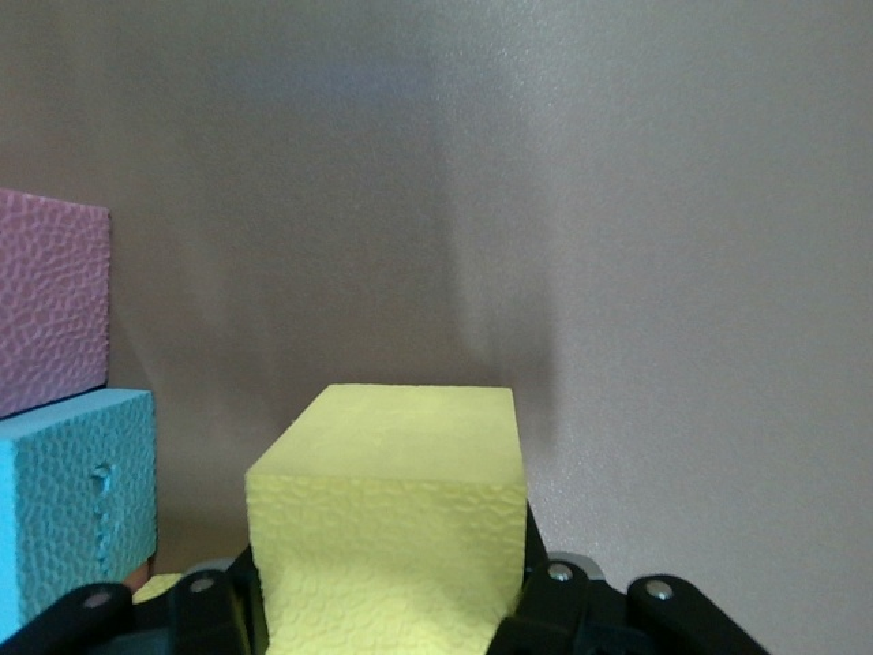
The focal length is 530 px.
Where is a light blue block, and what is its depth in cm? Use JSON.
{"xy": [77, 456], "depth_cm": 14.5}
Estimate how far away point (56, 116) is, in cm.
17.6
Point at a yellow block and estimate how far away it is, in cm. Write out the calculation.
Pixel: (386, 501)
Edges: (248, 519), (524, 519)
Size in the image = 524 - 248 = 276 px
Physical size: about 5.7 cm
Distance = focal length * physical size / size in the image = 530 * 5.7 / 276 = 10.9 cm
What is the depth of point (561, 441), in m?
0.182
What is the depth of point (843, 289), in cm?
17.5
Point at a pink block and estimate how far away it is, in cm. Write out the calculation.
Pixel: (52, 239)
Edges: (55, 201), (55, 399)
Size in the image = 399 - 201 = 198 px
Physical size: about 5.8 cm
Distance = focal length * physical size / size in the image = 530 * 5.8 / 198 = 15.5 cm
